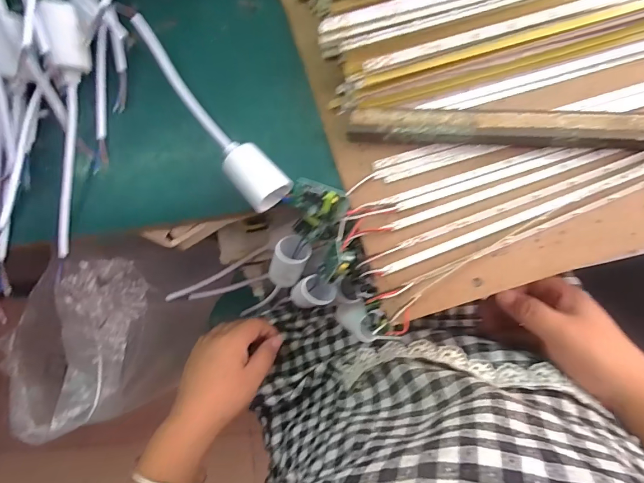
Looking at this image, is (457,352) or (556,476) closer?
(556,476)

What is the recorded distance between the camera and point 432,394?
0.257 metres

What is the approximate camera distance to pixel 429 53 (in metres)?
0.252

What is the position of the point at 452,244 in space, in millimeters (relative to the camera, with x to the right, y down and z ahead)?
(93, 2, 257)

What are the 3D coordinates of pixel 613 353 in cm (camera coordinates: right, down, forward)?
(20.4, 7.9, 24.6)

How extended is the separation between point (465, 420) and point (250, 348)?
0.726ft

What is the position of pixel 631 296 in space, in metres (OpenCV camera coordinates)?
(0.362, 0.065, 0.409)

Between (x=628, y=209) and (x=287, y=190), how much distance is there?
0.238m

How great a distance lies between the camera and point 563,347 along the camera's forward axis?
0.263m

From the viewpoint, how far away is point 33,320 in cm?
50.6

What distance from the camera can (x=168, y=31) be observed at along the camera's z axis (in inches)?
12.07

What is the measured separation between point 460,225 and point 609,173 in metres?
0.106

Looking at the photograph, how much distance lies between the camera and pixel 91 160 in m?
0.319

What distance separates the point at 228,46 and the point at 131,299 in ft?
0.983

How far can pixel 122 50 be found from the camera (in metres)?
0.312

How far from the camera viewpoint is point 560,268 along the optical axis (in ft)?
0.798

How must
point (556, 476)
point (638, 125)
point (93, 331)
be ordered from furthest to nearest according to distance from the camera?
1. point (93, 331)
2. point (638, 125)
3. point (556, 476)

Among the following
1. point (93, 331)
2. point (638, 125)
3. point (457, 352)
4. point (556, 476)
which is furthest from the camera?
point (93, 331)

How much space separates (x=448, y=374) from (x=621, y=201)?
169 millimetres

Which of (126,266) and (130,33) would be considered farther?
(126,266)

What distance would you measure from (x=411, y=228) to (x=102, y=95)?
0.899 ft

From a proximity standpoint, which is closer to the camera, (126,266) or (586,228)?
(586,228)

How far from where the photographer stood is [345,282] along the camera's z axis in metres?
0.322
